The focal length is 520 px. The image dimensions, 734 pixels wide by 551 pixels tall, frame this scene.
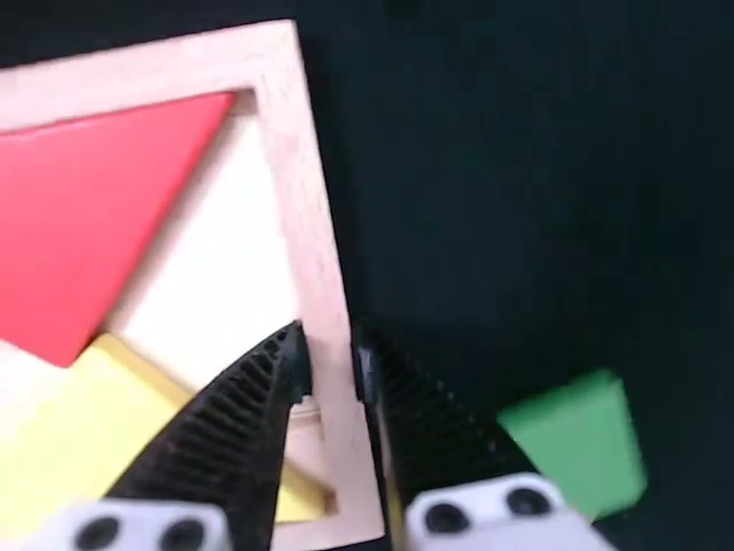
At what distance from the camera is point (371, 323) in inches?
5.36

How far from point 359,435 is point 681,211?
10.2cm

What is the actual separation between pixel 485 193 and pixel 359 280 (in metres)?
0.04

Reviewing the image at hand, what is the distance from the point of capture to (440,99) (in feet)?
0.39

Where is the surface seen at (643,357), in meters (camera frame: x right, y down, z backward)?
(0.081, 0.026, -0.149)

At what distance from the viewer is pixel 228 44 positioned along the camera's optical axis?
111 mm

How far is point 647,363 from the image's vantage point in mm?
150

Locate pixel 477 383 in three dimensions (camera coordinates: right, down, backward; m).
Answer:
(0.033, 0.033, -0.146)

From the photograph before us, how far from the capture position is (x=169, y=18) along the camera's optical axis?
0.11 meters

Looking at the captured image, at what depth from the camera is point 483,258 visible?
0.13m

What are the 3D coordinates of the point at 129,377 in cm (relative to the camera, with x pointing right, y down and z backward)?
(-5.8, 2.7, -13.1)

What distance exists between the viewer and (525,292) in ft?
0.45

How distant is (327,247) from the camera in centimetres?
12.1

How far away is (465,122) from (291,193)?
1.71 inches

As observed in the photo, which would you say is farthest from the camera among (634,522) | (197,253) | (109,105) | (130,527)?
(634,522)

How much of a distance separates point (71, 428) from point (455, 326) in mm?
102

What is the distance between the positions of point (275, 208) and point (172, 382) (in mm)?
55

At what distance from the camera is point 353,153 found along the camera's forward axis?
0.403 feet

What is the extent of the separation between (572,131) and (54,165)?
11.8 centimetres

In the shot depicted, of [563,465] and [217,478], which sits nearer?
[217,478]

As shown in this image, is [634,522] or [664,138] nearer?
[664,138]

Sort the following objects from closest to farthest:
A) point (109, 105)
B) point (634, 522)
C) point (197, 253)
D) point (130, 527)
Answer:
point (130, 527), point (109, 105), point (197, 253), point (634, 522)

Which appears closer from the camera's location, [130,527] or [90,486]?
[130,527]
